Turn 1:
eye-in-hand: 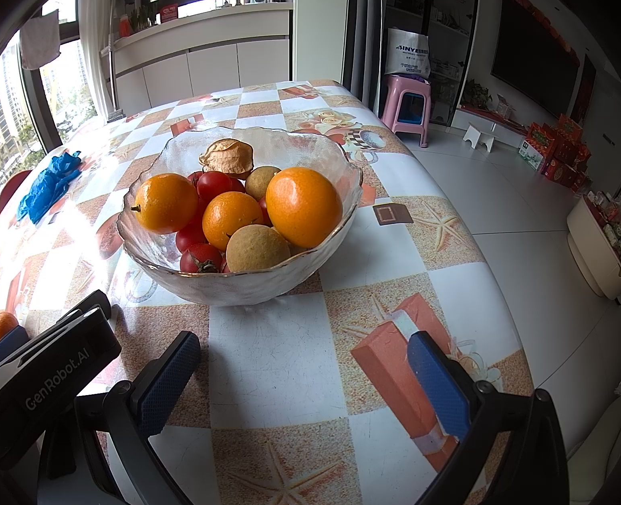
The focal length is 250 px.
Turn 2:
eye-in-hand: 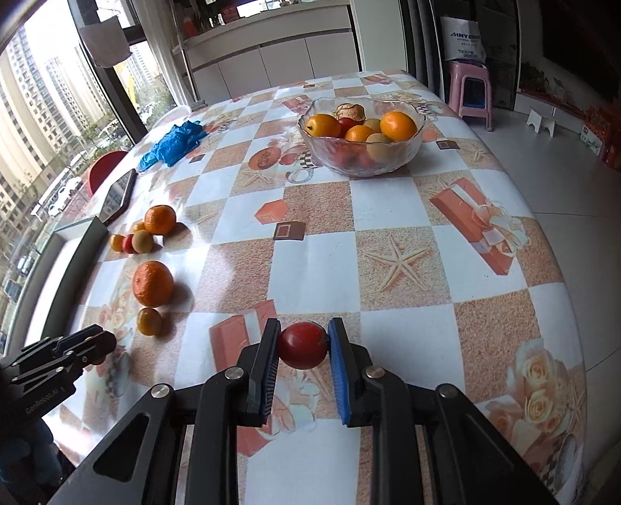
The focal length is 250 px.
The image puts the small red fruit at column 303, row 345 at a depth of 104mm.
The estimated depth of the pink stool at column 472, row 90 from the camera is 1074mm.
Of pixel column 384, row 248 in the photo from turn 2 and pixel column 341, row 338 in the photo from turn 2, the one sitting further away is pixel column 384, row 248 in the photo from turn 2.
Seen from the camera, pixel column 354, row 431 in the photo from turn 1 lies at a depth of 86mm.
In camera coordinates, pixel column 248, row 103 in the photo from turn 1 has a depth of 324mm.
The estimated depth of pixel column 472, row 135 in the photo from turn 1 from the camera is 1610mm.
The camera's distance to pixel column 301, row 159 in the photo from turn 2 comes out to 267mm.
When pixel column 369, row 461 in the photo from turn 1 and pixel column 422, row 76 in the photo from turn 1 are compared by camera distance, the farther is pixel column 422, row 76 in the photo from turn 1.
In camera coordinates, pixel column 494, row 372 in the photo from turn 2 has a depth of 104mm.
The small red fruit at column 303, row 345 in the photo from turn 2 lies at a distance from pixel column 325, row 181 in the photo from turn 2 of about 172mm.
